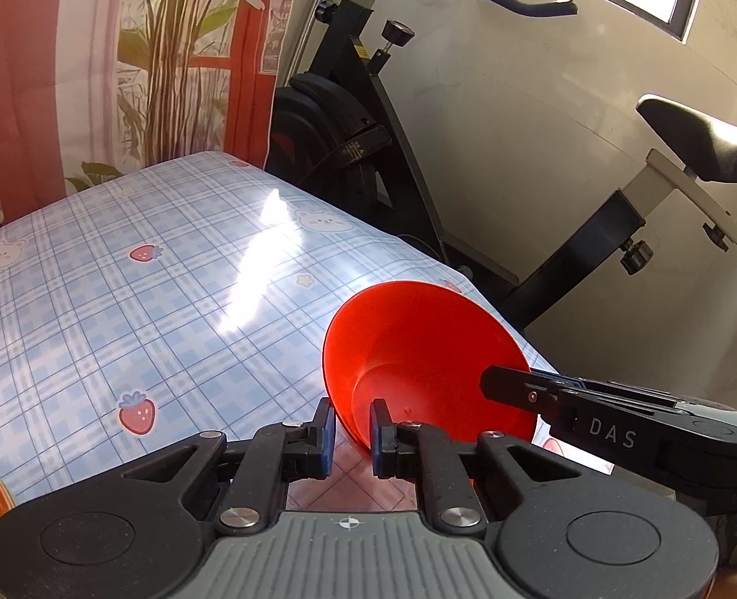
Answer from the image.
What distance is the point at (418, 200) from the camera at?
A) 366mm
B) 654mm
B)
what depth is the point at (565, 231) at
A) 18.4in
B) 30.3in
B)
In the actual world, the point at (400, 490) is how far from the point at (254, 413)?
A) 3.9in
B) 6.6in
A)
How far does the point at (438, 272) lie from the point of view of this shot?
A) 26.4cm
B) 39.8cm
B)
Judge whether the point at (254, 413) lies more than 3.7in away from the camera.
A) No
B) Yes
B)
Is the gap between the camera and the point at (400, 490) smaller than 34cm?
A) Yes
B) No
A)
